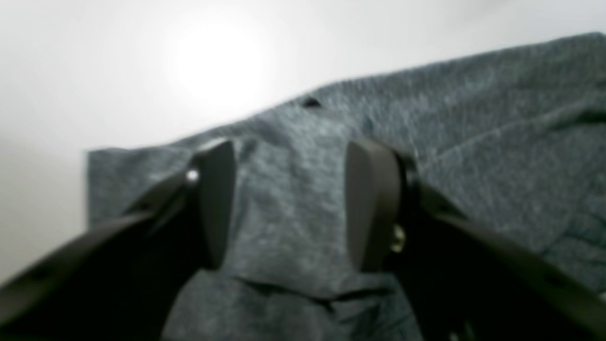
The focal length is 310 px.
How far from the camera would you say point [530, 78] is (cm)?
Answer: 21.5 cm from the camera.
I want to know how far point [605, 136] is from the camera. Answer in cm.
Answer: Roughly 21.3 cm from the viewpoint.
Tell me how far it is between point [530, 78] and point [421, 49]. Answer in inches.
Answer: It's about 3.0 in.
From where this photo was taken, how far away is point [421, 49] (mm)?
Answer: Roughly 220 mm.
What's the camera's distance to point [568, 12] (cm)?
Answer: About 22.4 cm from the camera.
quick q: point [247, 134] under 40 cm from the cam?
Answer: Yes.
